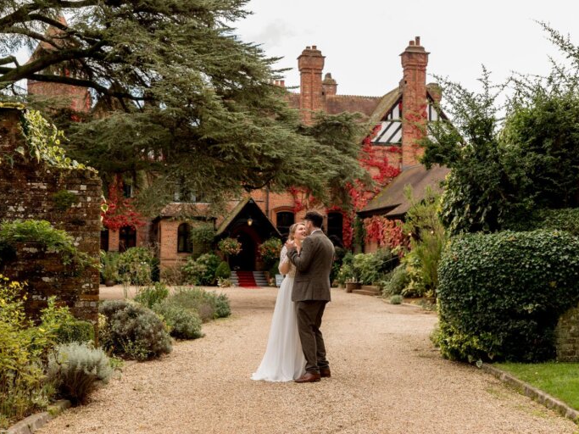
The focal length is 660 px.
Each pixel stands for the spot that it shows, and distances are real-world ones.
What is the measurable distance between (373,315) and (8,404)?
1188 centimetres

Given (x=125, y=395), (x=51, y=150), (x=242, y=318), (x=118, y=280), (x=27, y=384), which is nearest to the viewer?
(x=27, y=384)

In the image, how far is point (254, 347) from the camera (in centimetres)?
1108

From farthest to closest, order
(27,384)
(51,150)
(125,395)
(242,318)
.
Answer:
(242,318), (51,150), (125,395), (27,384)

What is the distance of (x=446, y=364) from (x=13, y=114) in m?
6.66

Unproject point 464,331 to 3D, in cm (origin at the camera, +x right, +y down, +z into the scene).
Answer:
(243, 159, 925)

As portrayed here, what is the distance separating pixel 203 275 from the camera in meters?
30.3

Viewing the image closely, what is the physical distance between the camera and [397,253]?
2570 centimetres

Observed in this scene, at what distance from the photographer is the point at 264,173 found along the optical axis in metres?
19.1

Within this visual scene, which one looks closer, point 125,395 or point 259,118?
point 125,395

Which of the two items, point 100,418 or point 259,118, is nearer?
point 100,418

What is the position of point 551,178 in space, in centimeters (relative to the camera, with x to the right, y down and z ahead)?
(397, -58, 1005)

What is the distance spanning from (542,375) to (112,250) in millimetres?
29668

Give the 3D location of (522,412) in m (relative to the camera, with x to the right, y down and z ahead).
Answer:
(2.30, 1.93, 6.54)

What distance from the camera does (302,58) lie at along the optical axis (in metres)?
35.8

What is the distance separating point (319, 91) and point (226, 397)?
3045 centimetres

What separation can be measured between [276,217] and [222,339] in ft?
75.5

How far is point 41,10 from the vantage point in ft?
58.8

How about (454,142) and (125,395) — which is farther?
(454,142)

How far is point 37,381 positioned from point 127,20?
12.6 meters

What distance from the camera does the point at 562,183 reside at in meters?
10.0

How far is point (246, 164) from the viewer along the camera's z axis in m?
17.9

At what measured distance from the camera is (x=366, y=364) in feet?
30.4
